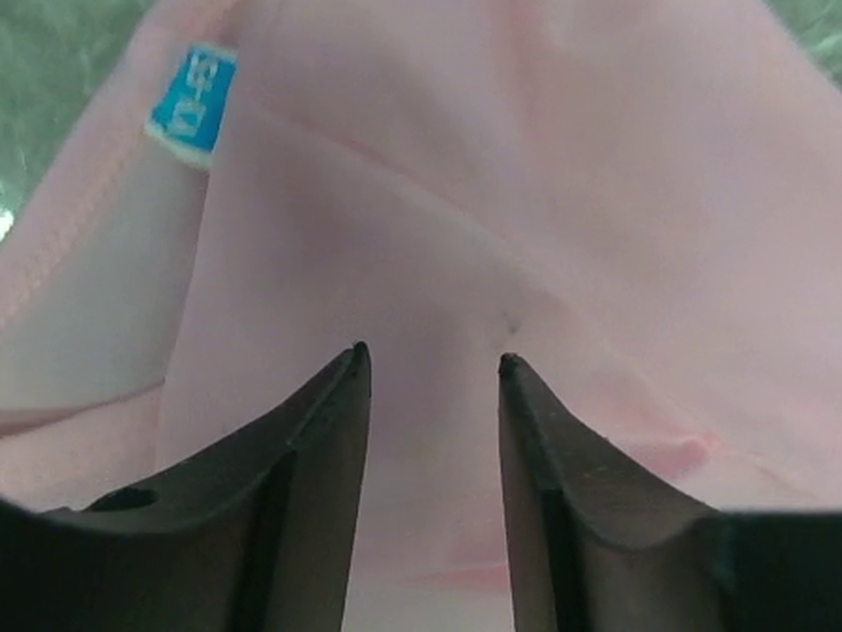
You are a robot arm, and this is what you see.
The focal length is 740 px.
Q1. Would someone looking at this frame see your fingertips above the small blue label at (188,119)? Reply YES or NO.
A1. NO.

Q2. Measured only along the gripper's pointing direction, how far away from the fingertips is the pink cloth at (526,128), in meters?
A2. 0.069 meters in the pointing direction.

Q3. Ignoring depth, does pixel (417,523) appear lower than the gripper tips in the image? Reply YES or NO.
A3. YES.

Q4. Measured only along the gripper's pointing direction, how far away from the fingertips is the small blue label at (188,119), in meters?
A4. 0.046 meters in the pointing direction.

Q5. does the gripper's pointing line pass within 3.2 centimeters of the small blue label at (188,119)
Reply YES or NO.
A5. NO

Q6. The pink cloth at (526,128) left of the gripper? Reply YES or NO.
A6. NO

